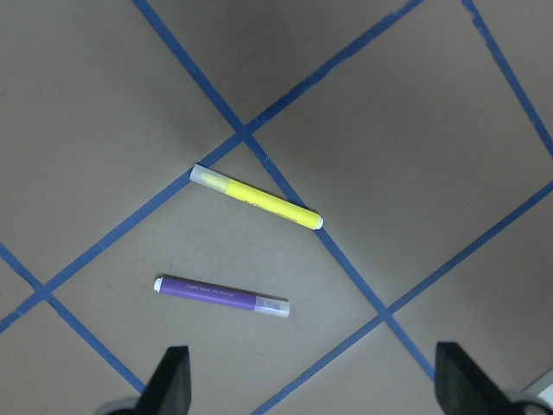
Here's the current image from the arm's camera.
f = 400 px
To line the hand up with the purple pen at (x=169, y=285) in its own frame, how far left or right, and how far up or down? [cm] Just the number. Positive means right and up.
-11.8, -4.0
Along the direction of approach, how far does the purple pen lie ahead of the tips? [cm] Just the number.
21.6
